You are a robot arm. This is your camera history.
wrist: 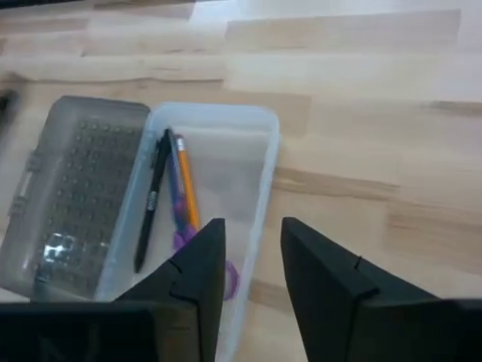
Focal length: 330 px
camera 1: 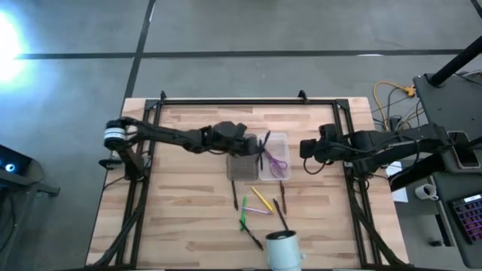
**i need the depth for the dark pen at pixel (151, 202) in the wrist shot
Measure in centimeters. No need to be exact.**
33 centimeters

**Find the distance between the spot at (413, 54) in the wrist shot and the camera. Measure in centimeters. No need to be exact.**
29 centimeters

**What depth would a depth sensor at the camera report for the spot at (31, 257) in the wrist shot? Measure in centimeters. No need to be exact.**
38 centimeters

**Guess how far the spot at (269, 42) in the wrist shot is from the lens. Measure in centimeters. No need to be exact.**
35 centimeters

